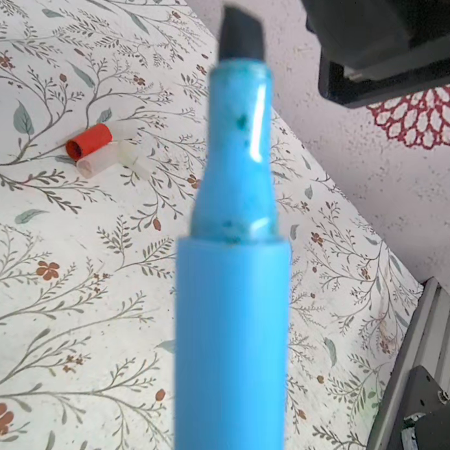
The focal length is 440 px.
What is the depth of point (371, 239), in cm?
58.4
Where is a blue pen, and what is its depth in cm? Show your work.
Pixel: (233, 254)
Endpoints: (175, 322), (288, 325)
Size in pixels = √((288 − 175)² + (325 − 322)²) = 113 px
Physical size ≈ 1.4 cm
Distance = focal length × physical size ÷ size in pixels = 440 × 1.4 ÷ 113 = 5.5 cm
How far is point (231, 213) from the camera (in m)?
0.053
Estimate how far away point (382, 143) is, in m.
0.616
